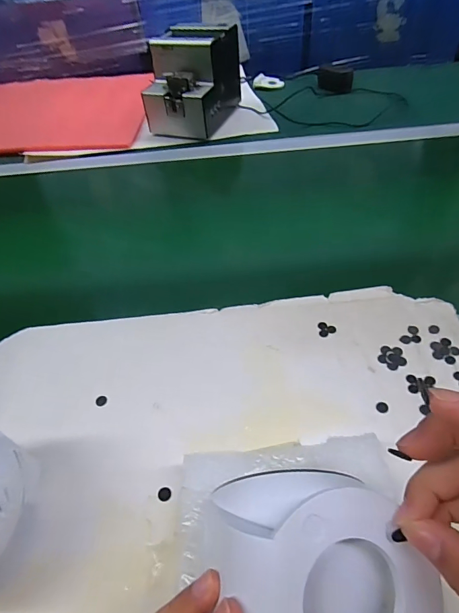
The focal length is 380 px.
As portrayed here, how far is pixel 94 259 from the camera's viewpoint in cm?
137.7

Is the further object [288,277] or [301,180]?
[288,277]

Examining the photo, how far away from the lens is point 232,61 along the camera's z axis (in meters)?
0.751

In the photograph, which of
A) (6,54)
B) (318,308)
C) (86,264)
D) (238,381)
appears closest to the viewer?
(238,381)

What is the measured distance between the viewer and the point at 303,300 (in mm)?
428

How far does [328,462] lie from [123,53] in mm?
1086

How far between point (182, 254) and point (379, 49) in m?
0.876

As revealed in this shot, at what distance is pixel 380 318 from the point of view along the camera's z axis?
404mm

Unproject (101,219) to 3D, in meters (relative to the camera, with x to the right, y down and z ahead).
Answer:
(-0.434, -0.295, 1.294)

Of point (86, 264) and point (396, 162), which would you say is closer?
point (396, 162)

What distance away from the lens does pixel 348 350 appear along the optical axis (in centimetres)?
38.4

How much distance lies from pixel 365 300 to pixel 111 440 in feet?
0.966

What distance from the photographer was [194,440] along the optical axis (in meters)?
0.331

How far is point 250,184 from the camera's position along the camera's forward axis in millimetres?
1341

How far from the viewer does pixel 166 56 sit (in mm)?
693

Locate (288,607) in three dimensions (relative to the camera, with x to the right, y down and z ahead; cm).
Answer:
(2.3, 11.9, 15.2)

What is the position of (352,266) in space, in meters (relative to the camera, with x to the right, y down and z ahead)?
(0.434, -0.141, 1.346)

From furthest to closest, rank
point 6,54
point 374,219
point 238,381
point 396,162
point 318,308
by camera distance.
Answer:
point 374,219 → point 396,162 → point 6,54 → point 318,308 → point 238,381

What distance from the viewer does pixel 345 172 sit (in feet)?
4.017

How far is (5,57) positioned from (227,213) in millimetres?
757

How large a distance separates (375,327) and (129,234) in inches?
44.63

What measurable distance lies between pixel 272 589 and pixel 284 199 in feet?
4.274

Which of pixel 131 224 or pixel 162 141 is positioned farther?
pixel 131 224
